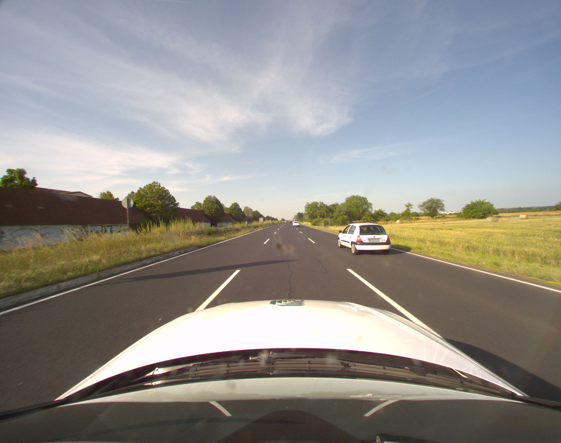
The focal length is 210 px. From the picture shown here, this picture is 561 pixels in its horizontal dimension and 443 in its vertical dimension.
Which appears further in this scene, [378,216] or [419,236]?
[378,216]

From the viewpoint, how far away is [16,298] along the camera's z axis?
4153mm

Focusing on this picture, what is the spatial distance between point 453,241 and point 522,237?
17.5 feet

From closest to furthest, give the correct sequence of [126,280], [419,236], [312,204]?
[126,280]
[419,236]
[312,204]

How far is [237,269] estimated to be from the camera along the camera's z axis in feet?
22.2

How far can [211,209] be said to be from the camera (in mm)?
70367

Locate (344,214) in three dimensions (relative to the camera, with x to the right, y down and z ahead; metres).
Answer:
(18.79, -1.86, 66.30)

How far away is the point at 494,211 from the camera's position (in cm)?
7112

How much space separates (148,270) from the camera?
7.00 metres

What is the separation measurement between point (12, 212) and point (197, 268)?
95.7 feet

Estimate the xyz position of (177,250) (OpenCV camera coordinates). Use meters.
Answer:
(-5.36, 1.51, 10.54)

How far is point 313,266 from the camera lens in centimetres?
708

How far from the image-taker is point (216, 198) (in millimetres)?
74126

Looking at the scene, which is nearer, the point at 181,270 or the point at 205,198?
the point at 181,270

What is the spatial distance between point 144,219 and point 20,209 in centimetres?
1758

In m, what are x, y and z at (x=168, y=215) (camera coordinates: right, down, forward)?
(-23.22, -0.84, 41.88)

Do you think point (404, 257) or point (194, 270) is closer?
point (194, 270)

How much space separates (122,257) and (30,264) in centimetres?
210

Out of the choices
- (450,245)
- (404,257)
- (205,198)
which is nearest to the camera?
(404,257)

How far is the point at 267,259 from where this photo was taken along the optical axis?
28.4 ft

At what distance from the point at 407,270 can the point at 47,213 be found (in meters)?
36.5

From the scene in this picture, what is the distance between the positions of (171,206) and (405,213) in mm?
72548

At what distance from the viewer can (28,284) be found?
4568 millimetres
